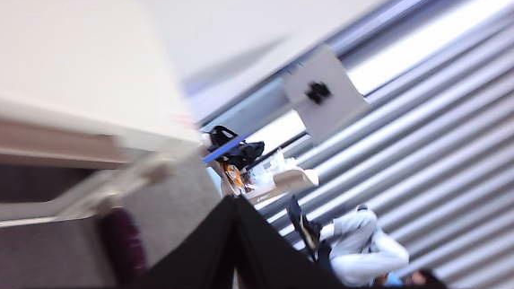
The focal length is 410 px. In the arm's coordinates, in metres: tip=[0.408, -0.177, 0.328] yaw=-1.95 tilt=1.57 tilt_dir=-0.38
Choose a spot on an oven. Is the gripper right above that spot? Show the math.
Oven: at (39, 54)
Spot straight below the gripper: below the image
Offset right in the image ≈ -0.099 m
Offset up in the image ≈ 0.189 m
Image right, in the arm's axes = (cos(yaw), sin(yaw)) = (cos(-1.95), sin(-1.95)) = (-0.370, -0.929)
Image up, in the arm's axes = (-sin(yaw), cos(yaw)) = (0.929, -0.370)
Move = offset right × image right + offset up × image up = -0.099 × (-0.370, -0.929) + 0.189 × (0.929, -0.370) = (0.212, 0.022) m
New position = tip + move = (0.408, -0.177) + (0.212, 0.022) = (0.620, -0.155) m
Distance to move = √(0.212² + 0.022²) = 0.213 m
Lined up (within 0.02 m)? 0.213 ≥ 0.02, so no
